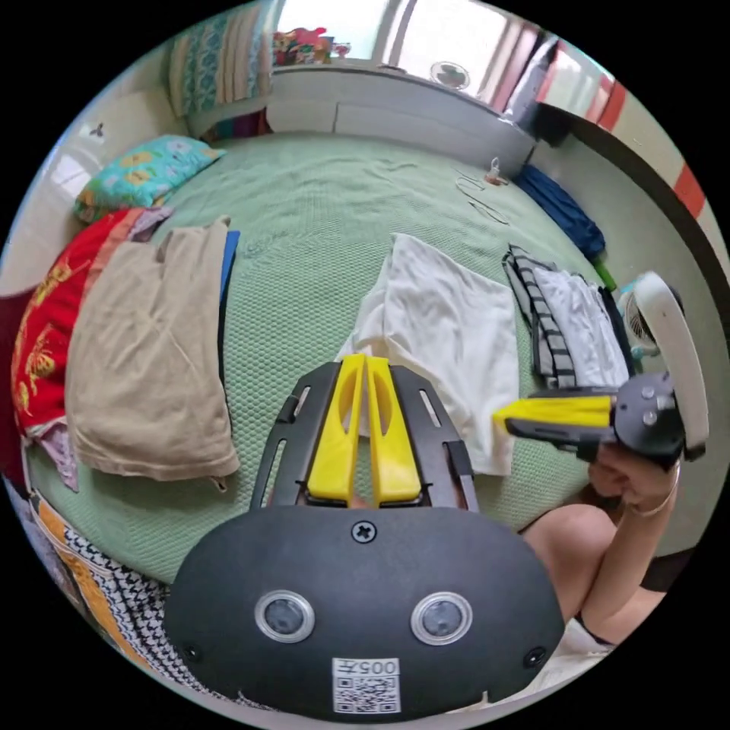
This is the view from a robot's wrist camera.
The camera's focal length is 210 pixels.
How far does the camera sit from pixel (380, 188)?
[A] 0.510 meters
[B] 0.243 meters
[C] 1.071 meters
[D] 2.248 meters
A
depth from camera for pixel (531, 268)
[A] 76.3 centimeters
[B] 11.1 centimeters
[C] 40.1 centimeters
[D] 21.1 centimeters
C
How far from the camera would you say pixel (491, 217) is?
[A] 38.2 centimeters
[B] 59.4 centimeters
B
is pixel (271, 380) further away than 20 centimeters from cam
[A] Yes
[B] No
A
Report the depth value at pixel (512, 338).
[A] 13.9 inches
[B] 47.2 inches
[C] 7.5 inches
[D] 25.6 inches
A
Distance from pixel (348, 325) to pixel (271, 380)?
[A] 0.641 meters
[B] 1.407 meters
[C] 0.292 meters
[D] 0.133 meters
D
